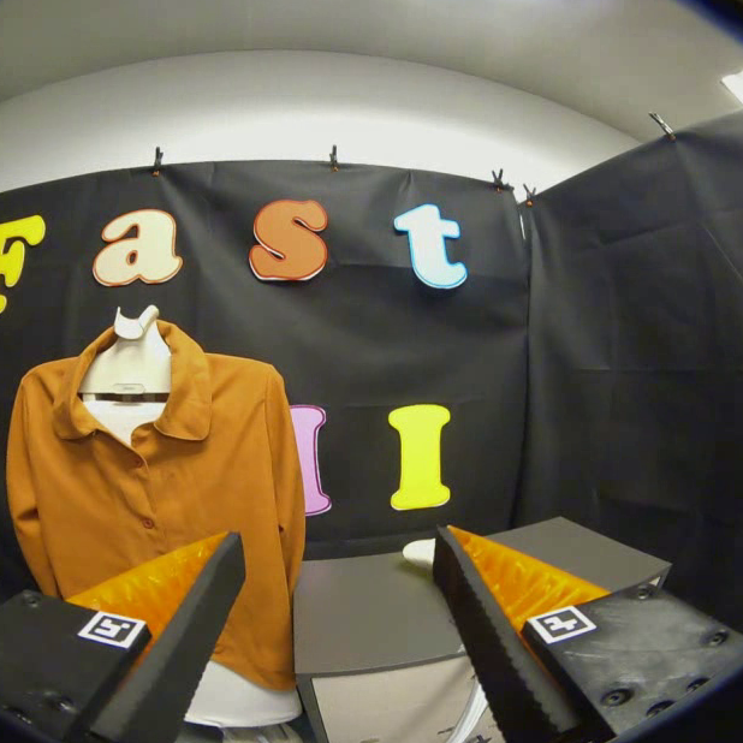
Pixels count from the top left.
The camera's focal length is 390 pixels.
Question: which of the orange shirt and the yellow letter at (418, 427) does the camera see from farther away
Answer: yellow letter

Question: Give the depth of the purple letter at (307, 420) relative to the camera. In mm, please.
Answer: 931

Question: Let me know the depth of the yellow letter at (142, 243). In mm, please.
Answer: 843

